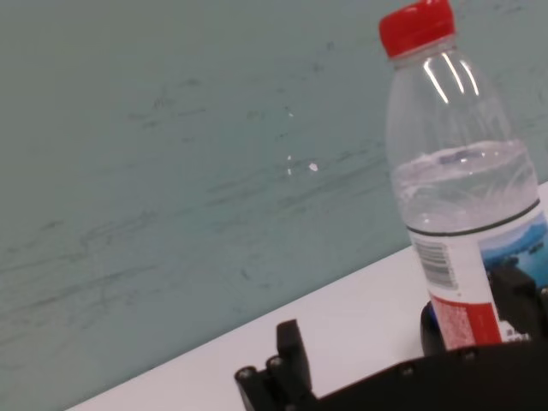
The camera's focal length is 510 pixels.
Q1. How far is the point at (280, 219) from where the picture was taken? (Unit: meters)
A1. Its depth is about 0.523 meters.

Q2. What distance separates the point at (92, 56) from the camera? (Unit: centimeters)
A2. Close to 44.7 centimeters.

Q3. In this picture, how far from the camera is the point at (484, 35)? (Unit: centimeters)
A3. Close to 57.3 centimeters.

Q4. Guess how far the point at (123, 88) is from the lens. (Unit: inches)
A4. It's about 18.1 inches away.

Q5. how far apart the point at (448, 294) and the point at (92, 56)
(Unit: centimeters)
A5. Around 35.9 centimeters.

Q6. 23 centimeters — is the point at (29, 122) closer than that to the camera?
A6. No

